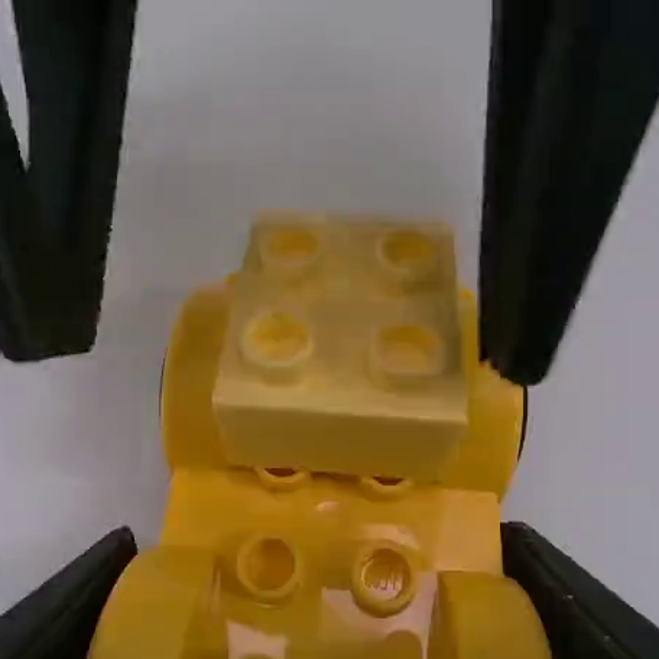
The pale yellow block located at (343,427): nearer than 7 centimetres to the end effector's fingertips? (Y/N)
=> Y.
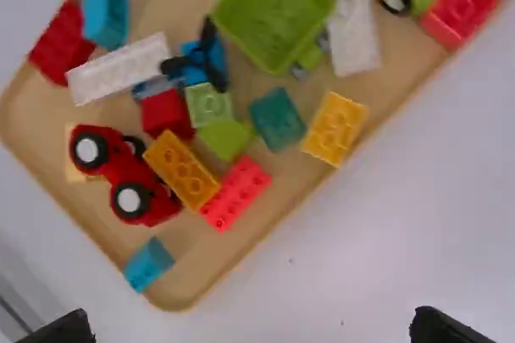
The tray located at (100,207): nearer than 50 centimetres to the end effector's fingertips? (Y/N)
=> Y.
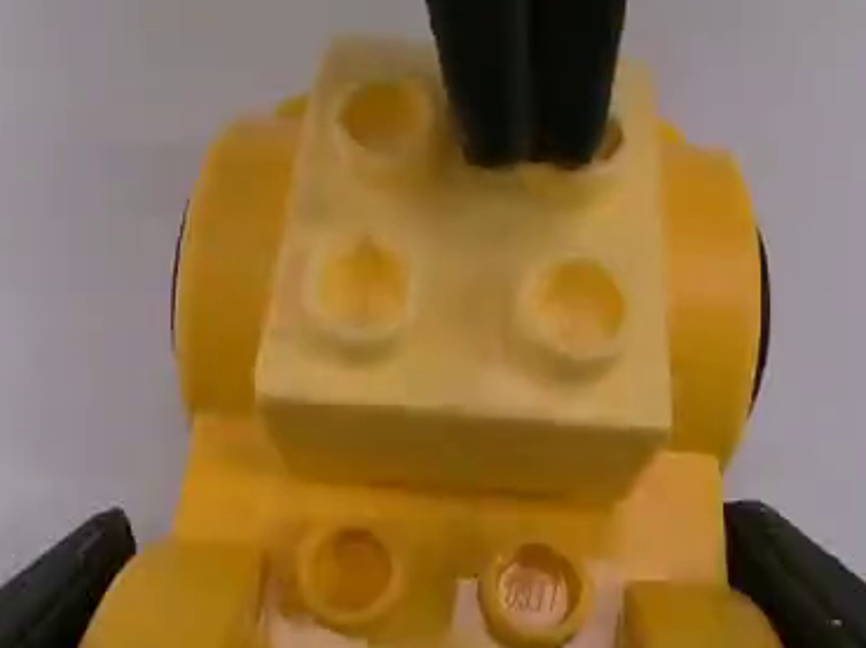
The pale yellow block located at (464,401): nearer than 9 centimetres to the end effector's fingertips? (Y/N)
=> Y.
